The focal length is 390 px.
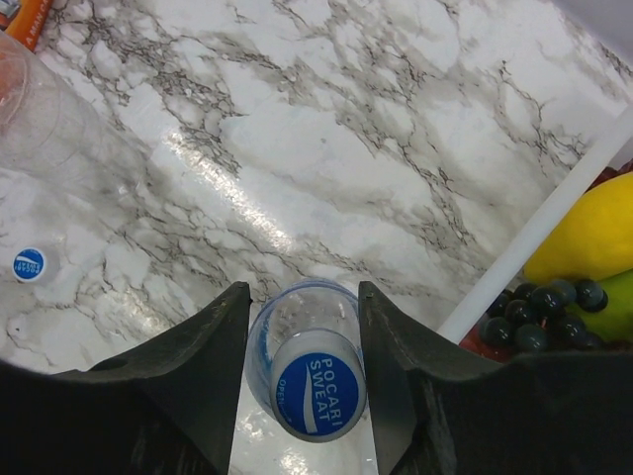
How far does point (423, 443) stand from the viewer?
0.205 ft

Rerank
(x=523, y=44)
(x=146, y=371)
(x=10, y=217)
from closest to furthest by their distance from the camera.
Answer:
(x=146, y=371) → (x=10, y=217) → (x=523, y=44)

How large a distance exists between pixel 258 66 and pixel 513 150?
242mm

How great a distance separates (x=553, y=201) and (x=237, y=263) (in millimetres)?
235

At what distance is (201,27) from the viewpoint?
357 millimetres

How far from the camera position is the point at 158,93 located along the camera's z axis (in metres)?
0.348

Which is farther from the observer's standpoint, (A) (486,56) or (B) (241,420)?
(A) (486,56)

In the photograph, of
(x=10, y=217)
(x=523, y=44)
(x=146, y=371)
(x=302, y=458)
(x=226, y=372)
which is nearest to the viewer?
(x=146, y=371)

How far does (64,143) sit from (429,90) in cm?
29.0

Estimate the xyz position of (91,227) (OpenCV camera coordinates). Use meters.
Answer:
(-0.196, -0.011, 0.332)

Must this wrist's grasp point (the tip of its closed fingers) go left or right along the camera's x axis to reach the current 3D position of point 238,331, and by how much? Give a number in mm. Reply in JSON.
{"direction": "left", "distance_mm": 20}

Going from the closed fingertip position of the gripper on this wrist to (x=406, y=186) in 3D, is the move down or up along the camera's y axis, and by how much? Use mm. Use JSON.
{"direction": "up", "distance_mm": 66}

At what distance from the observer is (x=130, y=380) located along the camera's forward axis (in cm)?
5.9

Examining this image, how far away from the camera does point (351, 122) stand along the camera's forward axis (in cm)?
34.5

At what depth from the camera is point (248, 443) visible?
30.9 cm

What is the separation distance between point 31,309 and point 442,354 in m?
0.364

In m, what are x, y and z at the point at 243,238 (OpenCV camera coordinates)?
(-0.064, 0.000, 0.331)

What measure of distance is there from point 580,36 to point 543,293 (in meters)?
0.279

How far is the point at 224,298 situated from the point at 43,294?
0.937 feet

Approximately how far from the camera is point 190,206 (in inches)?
13.17

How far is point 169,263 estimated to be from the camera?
328mm

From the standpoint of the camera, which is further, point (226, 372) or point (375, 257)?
point (375, 257)

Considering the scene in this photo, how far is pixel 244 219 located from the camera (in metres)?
0.333

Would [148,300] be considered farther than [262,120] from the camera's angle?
No

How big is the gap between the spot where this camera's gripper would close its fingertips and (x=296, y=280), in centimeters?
17.9

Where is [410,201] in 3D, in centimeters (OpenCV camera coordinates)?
(7.9, -3.3, 33.6)

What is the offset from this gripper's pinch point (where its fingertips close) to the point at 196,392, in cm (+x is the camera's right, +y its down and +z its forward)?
(-2.0, 1.3, -6.6)
